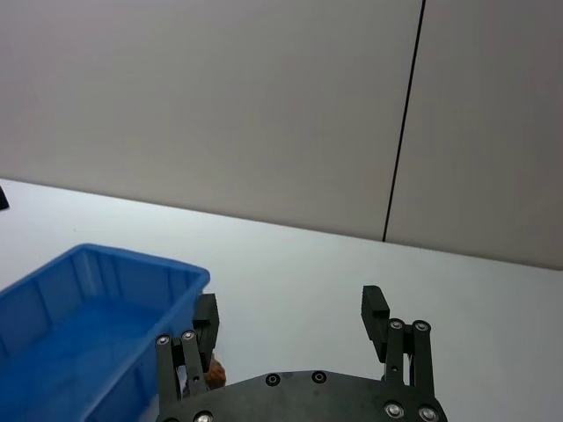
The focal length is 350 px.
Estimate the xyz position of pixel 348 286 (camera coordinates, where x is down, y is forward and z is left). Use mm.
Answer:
(101, 466, -93)

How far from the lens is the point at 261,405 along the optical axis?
3.76 inches

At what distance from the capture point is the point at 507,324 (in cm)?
39.6

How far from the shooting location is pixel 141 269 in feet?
1.284

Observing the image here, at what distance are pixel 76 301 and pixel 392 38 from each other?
20.33 inches

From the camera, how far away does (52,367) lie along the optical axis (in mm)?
334

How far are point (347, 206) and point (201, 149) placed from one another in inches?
10.81

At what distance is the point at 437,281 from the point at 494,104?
0.244 meters

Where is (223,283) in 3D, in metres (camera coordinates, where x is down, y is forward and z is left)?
(0.098, 0.470, 0.076)

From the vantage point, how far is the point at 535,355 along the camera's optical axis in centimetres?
35.7

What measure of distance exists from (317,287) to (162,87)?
16.58 inches

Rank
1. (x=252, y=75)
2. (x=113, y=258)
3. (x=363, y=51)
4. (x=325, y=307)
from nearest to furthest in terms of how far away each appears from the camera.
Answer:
1. (x=113, y=258)
2. (x=325, y=307)
3. (x=363, y=51)
4. (x=252, y=75)

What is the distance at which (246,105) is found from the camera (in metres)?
0.558

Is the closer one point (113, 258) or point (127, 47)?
point (113, 258)

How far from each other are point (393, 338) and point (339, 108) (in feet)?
1.412

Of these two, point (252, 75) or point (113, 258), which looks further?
point (252, 75)

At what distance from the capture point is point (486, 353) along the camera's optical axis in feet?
1.186

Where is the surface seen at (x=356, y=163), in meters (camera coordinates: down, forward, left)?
(-0.075, 0.537, -0.119)

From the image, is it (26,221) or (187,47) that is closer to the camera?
(187,47)

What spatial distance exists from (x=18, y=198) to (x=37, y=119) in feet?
0.539

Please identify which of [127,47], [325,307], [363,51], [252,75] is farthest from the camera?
[127,47]

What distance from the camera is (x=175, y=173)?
2.146 ft

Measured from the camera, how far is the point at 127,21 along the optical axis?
562 mm
